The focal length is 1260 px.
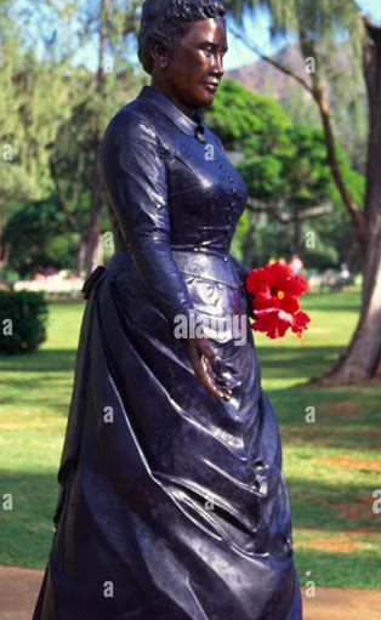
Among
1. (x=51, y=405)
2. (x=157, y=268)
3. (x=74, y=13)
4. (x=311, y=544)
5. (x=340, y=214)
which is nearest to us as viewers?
(x=157, y=268)

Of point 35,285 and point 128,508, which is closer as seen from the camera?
point 128,508

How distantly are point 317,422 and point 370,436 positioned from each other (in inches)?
36.5

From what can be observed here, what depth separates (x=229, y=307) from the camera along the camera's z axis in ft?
12.4

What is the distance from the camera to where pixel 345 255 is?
65.4 m

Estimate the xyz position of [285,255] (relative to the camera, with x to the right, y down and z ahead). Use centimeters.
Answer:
(460, -264, 6118)

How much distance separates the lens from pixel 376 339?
16322mm

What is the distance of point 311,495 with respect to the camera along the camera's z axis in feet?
31.4

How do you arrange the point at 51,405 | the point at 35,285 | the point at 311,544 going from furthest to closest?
the point at 35,285
the point at 51,405
the point at 311,544

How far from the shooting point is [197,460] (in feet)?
11.8

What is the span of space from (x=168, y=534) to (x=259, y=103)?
4216 cm

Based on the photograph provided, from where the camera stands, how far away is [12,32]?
2627 centimetres

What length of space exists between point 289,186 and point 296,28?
3166cm

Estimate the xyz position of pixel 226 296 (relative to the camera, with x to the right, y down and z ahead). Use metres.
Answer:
(0.11, -0.04, 3.79)

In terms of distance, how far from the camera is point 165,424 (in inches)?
142

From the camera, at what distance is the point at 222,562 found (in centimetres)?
356

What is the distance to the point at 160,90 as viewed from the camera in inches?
152

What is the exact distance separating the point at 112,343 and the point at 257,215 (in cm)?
5440

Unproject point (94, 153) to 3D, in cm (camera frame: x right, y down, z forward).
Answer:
(-298, -484, 3942)

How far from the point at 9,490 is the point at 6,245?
41851mm

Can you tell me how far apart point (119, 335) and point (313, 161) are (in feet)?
138

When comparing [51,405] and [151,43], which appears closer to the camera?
[151,43]

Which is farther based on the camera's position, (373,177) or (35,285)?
(35,285)
